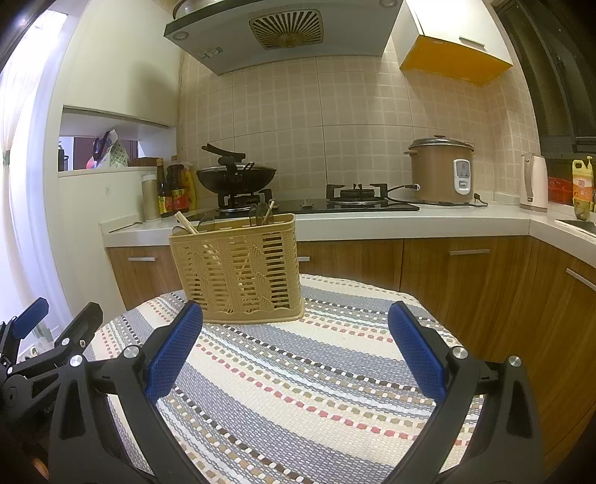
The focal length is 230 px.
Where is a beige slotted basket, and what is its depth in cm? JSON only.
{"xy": [238, 269], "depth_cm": 30.6}
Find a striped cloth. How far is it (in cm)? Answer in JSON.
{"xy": [313, 399], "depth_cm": 18.7}
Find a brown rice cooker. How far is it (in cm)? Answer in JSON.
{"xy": [441, 162], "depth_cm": 65.4}
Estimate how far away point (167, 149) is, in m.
1.100
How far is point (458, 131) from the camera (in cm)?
88.2
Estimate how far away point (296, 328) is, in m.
0.307
